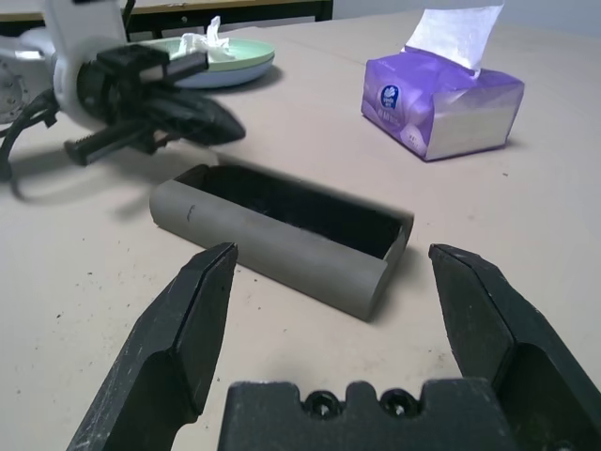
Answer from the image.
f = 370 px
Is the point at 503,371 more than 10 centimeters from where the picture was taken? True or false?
false
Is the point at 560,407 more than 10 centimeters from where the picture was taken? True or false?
false
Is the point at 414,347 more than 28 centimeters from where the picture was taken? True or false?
false
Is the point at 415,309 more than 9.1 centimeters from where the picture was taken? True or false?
true
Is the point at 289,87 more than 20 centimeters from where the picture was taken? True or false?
true
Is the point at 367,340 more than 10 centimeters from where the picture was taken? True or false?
true
